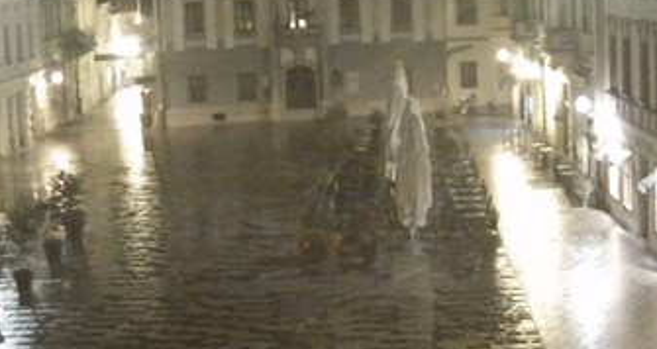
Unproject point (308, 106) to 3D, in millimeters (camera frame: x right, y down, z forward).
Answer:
(-941, -3233, 70245)

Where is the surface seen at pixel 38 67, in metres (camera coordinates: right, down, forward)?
(-13.19, -4.86, 66.61)

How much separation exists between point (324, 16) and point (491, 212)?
3456cm

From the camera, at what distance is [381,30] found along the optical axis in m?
70.5

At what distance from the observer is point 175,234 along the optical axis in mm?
37618

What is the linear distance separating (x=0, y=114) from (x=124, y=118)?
615 inches

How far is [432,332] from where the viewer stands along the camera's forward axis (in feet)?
86.2

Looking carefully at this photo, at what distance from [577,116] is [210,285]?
18428mm

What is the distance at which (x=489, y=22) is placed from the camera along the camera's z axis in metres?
70.9

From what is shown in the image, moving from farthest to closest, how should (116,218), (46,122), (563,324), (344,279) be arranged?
(46,122)
(116,218)
(344,279)
(563,324)

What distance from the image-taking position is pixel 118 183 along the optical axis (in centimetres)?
4807

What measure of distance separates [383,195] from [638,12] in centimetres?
880

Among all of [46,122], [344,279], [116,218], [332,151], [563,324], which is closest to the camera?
[563,324]

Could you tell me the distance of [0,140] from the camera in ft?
193

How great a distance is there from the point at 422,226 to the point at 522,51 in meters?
26.8

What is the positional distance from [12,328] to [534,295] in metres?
10.1

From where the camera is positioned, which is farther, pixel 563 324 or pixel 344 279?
pixel 344 279

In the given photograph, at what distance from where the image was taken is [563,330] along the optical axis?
2613 cm

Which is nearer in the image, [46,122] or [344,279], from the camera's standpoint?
[344,279]

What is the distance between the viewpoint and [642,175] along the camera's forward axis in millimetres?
34011

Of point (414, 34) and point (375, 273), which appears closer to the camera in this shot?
point (375, 273)

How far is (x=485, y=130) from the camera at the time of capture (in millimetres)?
60412

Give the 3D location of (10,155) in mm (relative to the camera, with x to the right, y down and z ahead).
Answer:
(-12785, -750, 58917)
